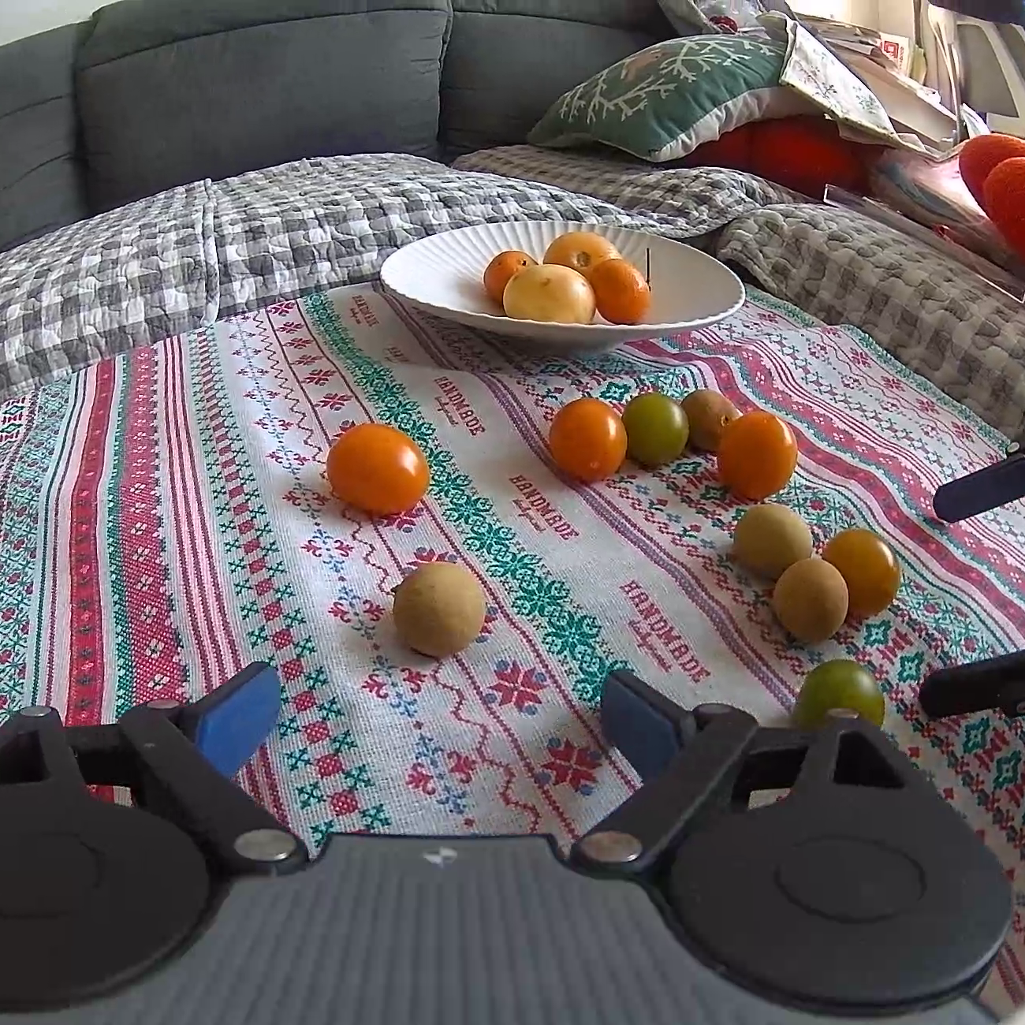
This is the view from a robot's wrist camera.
- How far is the white plate from me, looking through this camera?
- About 32.7 cm.
- Order the tan fruit and the orange tomato by distance to the camera: which is closest?
- The tan fruit.
- Identify the one closer to the camera: the grey sofa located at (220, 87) or the patterned cloth.
- The patterned cloth.
- how wide the orange tomato is?
- About 3.7 cm.
- Please work out how wide the tan fruit is.
- About 2.6 cm.
